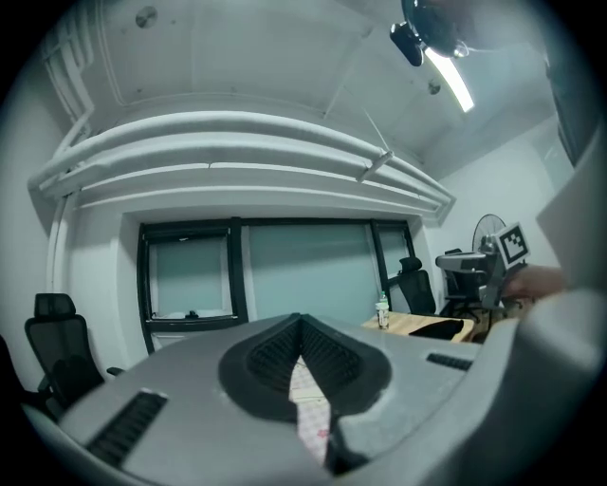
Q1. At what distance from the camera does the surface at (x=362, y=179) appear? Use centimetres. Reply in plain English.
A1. That's 120 cm.

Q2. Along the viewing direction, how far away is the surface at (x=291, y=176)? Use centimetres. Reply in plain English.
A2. 111 cm, roughly.

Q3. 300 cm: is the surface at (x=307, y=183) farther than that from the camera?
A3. no

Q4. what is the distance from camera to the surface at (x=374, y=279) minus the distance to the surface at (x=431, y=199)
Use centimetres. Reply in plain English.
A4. Something like -36 cm.

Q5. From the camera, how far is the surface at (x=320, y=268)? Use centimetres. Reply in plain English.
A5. About 148 cm from the camera.

